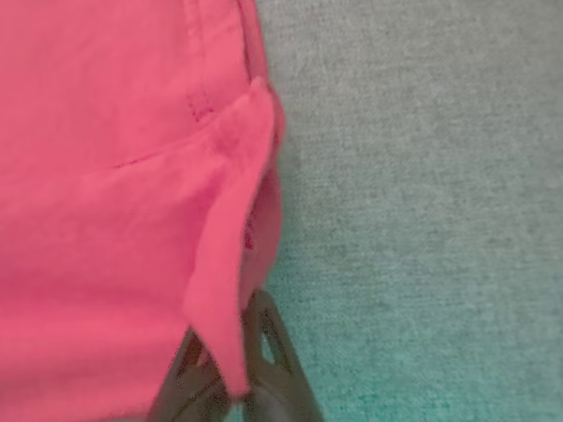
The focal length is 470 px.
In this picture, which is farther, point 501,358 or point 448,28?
point 448,28

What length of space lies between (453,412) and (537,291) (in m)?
0.035

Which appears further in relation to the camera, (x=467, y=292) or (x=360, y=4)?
(x=360, y=4)

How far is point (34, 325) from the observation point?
0.108 metres

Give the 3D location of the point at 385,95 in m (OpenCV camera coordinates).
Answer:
(0.029, -0.032, 0.139)

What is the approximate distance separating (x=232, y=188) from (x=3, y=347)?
69 mm

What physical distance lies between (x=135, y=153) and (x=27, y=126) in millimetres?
38

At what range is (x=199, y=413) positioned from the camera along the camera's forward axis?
0.069 m

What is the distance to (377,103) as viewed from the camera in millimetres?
138

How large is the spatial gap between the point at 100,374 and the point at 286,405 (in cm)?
5.7

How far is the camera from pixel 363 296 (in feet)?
0.377

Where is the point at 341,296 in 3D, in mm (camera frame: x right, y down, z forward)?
(14, 21, 115)

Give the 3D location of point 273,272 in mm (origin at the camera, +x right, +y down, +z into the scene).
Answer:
(-2, 15, 117)

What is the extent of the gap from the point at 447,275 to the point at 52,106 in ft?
0.401

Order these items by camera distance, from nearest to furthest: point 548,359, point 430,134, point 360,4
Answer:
point 548,359, point 430,134, point 360,4

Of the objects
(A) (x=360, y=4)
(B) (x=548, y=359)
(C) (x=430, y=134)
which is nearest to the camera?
(B) (x=548, y=359)

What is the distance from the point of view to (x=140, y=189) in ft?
0.378

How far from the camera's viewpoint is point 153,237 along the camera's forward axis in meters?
0.112

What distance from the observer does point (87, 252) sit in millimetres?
110

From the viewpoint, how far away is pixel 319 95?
13.9cm

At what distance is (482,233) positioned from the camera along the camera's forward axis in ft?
0.397

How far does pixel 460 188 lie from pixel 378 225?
0.076 ft

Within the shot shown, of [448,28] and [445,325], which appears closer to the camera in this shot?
[445,325]
